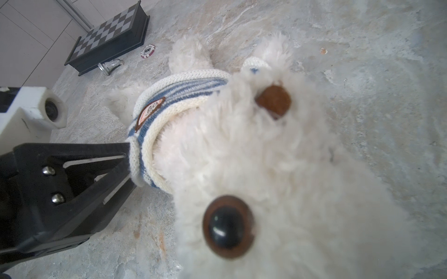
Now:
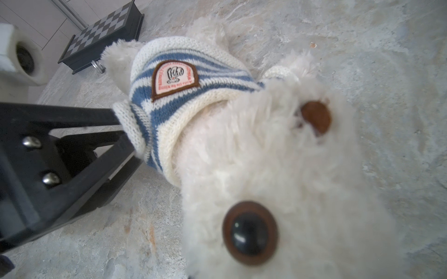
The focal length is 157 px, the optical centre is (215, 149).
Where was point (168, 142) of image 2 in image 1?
moved
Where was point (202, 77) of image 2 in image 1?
moved
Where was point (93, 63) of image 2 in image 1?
[100, 65]
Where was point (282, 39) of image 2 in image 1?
[291, 44]
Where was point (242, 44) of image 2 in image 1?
[250, 49]
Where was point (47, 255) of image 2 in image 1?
[57, 258]
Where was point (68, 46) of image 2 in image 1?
[74, 48]
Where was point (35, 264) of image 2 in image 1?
[45, 266]
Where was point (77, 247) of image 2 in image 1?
[87, 250]
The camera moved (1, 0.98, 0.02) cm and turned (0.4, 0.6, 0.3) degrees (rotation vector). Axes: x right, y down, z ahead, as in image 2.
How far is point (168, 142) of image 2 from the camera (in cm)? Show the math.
In image 1: it moved, so can't triangulate
Depth: about 9.7 cm
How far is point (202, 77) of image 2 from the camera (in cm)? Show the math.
In image 1: it moved, so can't triangulate
Depth: about 10.3 cm
